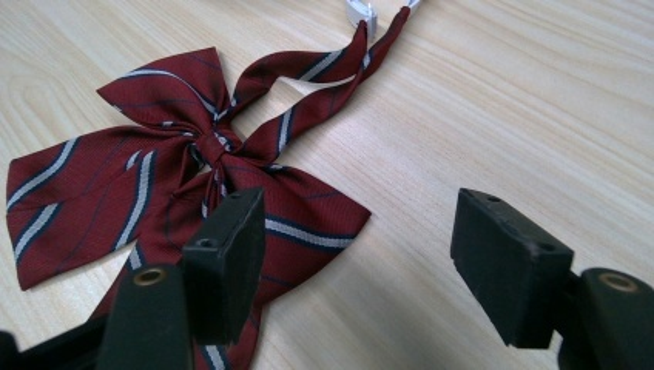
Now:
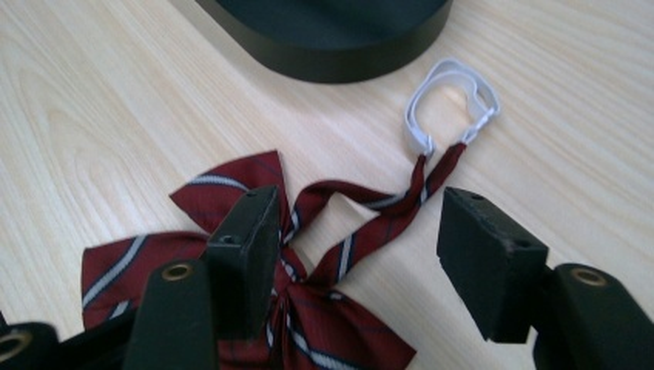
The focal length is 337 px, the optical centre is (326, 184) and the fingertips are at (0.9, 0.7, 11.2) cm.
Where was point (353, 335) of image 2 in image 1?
[296, 200]
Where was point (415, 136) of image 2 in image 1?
[356, 9]
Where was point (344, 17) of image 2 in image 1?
out of view
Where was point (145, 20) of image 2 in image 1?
out of view
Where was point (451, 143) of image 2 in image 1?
[395, 14]
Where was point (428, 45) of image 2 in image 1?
out of view
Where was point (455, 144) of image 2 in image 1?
[399, 10]
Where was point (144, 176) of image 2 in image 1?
[80, 91]
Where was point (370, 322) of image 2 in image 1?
[316, 188]
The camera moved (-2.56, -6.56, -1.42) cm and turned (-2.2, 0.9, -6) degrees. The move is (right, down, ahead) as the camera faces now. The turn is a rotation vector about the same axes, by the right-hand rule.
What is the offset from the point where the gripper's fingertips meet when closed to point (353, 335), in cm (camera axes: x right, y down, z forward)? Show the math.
In image 1: (296, 200)
Lens distortion: small
With the camera's turn undone = (296, 200) rotated by (2.2, -0.9, 6) degrees = (290, 184)
Parallax in y = 184 − 335 = -151 px
Pixels from centre = 184 − 184 = 0 px
Depth = (focal length × move down − pixels from centre × move ahead) ÷ parallax = (337 × (-6.56) − 0 × (-1.42)) ÷ (-151) = (-2210.72 − 0) ÷ (-151) = -2210.72 ÷ (-151) = 14.6 cm
Right of the camera = (x − centre x) × depth ÷ focal length = (353 − 326) × 14.6 ÷ 337 = 1.2 cm
Down from the camera = (y − centre y) × depth ÷ focal length = (335 − 184) × 14.6 ÷ 337 = 6.5 cm
From the fingertips = (right, down, depth) − fingertips = (1.2, 6.5, 14.6) − (0.9, 0.7, 11.2) = (0.3, 5.8, 3.4) cm
Between the fingers? no
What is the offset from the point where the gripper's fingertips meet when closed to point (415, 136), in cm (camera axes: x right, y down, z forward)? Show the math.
In image 1: (356, 9)
Lens distortion: small
With the camera's turn undone = (356, 9) rotated by (2.2, -0.9, 6) degrees = (370, -3)
Parallax in y = -3 − 136 = -139 px
Pixels from centre = -3 − 184 = -187 px
Depth = (focal length × move down − pixels from centre × move ahead) ÷ parallax = (337 × (-6.56) − (-187) × (-1.42)) ÷ (-139) = (-2210.72 − 265.54) ÷ (-139) = -2476.26 ÷ (-139) = 17.8 cm
Right of the camera = (x − centre x) × depth ÷ focal length = (415 − 326) × 17.8 ÷ 337 = 4.7 cm
Down from the camera = (y − centre y) × depth ÷ focal length = (136 − 184) × 17.8 ÷ 337 = -2.5 cm
From the fingertips = (right, down, depth) − fingertips = (4.7, -2.5, 17.8) − (0.9, 0.7, 11.2) = (3.8, -3.2, 6.6) cm
Between the fingers? no
